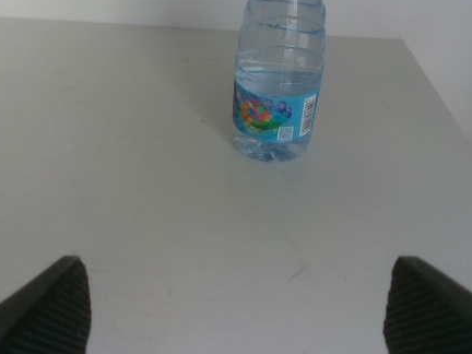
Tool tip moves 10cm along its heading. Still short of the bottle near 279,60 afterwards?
Yes

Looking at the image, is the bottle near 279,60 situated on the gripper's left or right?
Right

